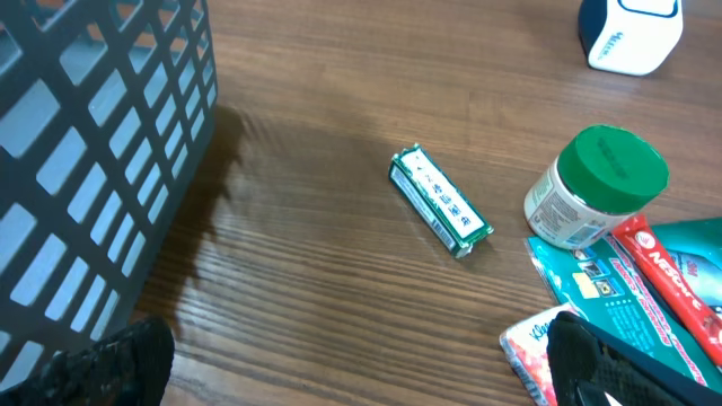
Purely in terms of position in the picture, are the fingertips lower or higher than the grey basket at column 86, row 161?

lower

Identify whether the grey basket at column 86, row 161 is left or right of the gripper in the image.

left

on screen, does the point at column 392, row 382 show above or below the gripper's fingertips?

below

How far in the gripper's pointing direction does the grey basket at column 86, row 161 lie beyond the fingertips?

75 mm

